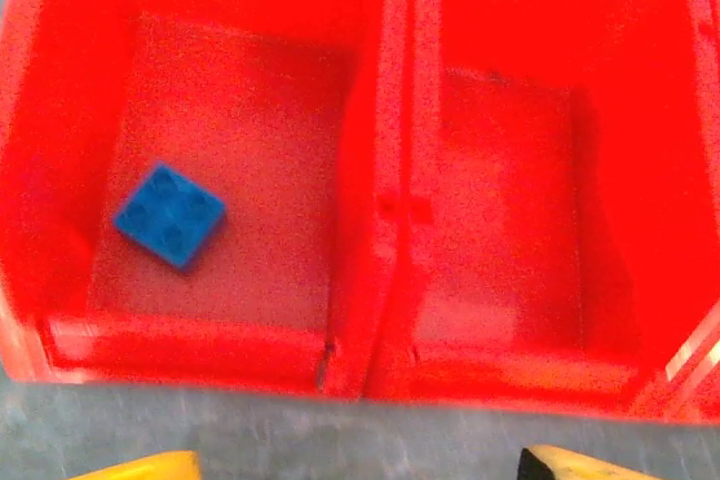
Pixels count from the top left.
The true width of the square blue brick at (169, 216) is 3.2 cm.
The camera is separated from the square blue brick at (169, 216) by 19.7 cm.
